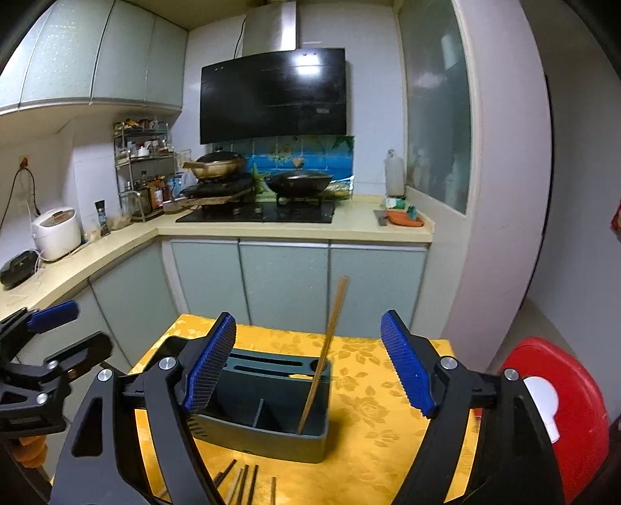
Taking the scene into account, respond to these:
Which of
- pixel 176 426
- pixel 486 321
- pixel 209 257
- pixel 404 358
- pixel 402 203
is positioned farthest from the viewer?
pixel 402 203

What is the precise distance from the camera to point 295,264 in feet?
3.065

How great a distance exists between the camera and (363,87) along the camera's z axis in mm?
1084

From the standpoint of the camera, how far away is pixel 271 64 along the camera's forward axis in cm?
97.3

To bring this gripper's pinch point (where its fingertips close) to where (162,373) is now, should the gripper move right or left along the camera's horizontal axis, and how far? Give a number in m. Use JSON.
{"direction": "left", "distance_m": 0.052}

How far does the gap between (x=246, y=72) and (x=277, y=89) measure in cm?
22.4

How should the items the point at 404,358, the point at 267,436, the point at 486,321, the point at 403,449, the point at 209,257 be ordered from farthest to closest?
the point at 209,257 > the point at 486,321 > the point at 403,449 > the point at 267,436 > the point at 404,358

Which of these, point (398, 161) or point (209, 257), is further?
point (398, 161)

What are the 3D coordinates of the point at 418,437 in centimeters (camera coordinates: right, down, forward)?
(16.8, 27.9, 25.6)

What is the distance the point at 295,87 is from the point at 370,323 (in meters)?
1.219

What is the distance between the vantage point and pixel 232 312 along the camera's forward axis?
108.4 centimetres

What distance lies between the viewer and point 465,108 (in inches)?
18.30

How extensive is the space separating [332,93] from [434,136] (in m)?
0.577

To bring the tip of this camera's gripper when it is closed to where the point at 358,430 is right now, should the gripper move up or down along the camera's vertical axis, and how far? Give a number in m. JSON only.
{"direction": "down", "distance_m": 0.230}

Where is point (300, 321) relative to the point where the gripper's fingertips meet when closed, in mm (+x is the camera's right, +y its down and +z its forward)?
(-35, 263, 916)

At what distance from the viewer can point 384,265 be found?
885 millimetres

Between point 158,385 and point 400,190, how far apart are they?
129.2 centimetres

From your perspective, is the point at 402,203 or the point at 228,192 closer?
the point at 228,192

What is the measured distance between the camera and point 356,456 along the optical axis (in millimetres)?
243

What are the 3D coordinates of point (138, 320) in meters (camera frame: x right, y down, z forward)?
(-0.757, 0.291, 0.841)

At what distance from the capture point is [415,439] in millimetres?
253

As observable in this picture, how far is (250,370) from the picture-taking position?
0.226 metres

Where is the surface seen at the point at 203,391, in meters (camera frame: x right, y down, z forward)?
(-0.038, 0.050, 0.071)

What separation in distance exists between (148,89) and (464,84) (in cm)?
148.4

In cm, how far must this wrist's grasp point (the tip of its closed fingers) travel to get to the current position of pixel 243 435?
20.4

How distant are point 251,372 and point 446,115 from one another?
0.884 metres

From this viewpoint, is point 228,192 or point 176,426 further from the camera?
point 228,192
